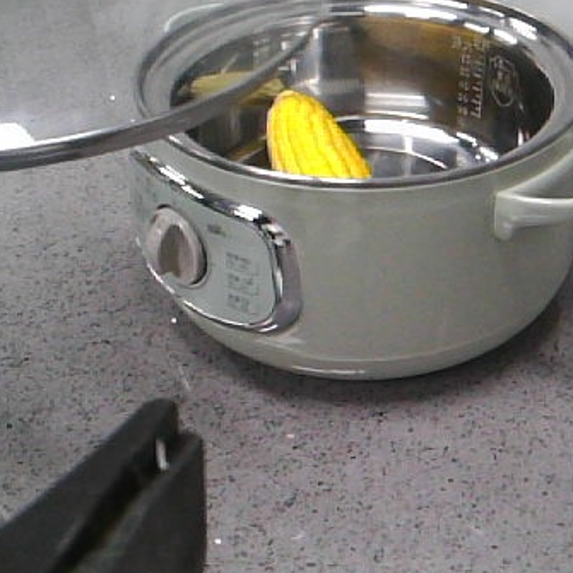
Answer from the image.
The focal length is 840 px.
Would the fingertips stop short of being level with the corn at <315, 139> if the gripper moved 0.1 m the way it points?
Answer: yes
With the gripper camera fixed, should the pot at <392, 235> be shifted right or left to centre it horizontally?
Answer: left
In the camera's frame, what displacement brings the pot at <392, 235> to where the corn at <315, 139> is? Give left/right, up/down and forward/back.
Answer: 0.04 m to the left / 0.05 m up / 0.10 m forward
